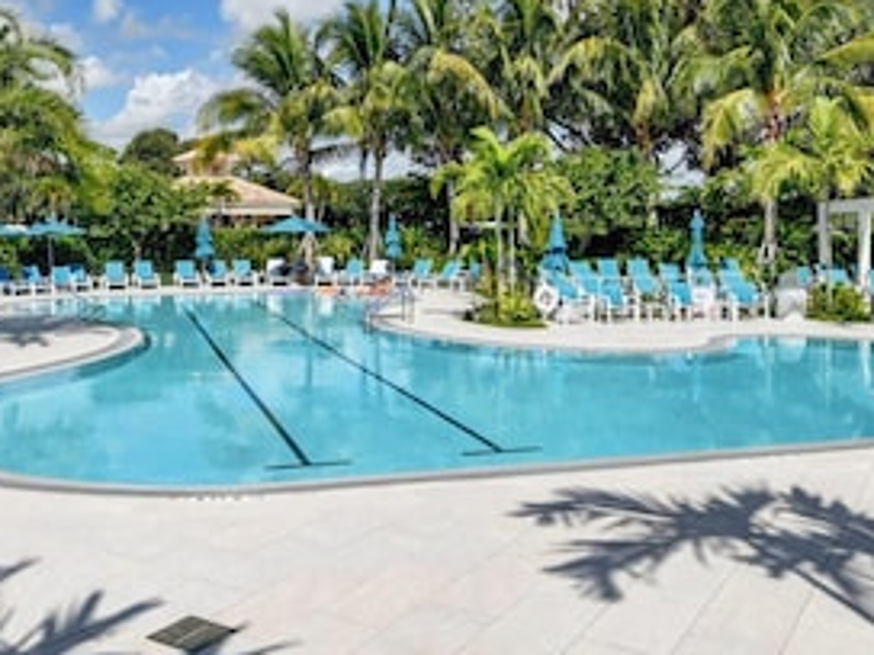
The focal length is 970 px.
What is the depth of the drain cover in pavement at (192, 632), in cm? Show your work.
Edges: (148, 639), (237, 628)
Real size ≈ 41.0 cm
Apparent size = sqrt((237 - 148)^2 + (639 - 628)^2) = 90 px
Depth = focal length * real size / apparent size = 970 * 41.0 / 90 = 441.9 cm
